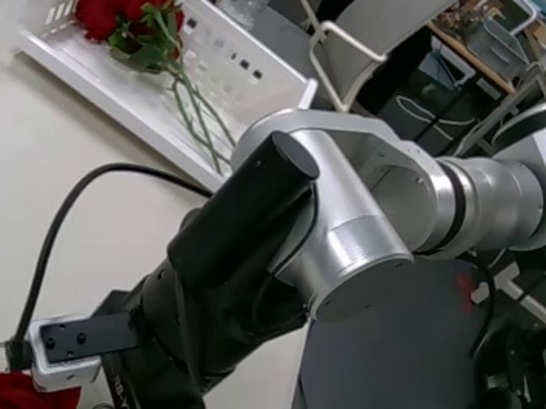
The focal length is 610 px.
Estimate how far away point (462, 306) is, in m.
2.768
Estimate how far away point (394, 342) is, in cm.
229.3
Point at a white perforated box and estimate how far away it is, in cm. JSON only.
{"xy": [239, 77], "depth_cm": 92.7}
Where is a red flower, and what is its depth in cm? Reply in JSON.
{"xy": [99, 8], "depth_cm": 80.4}
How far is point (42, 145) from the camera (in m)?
0.663
